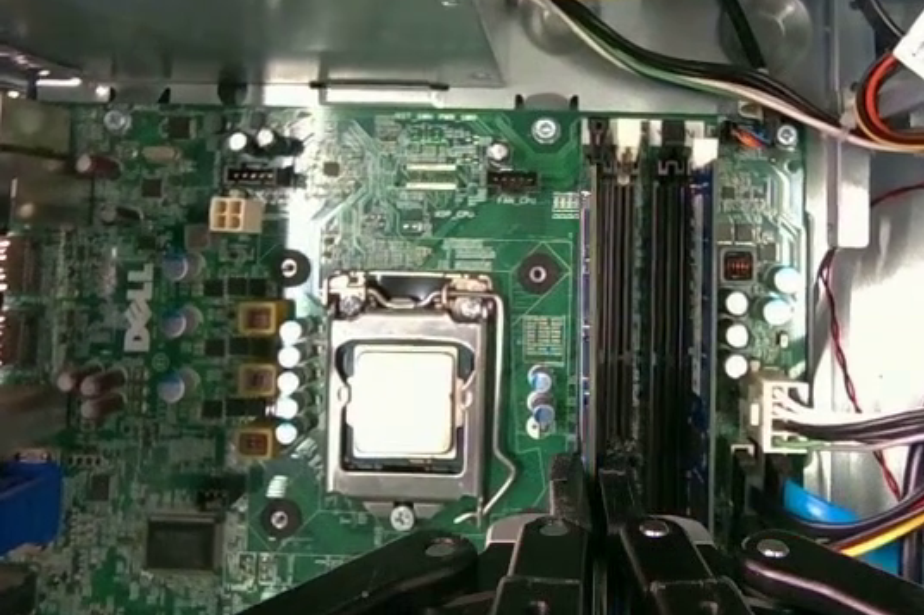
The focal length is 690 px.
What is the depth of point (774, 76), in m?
0.219
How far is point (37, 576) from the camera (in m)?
0.203
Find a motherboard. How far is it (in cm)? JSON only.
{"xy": [316, 333], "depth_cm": 20.4}
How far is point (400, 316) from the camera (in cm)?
20.2
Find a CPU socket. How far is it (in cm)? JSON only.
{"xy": [416, 369], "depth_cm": 20.0}
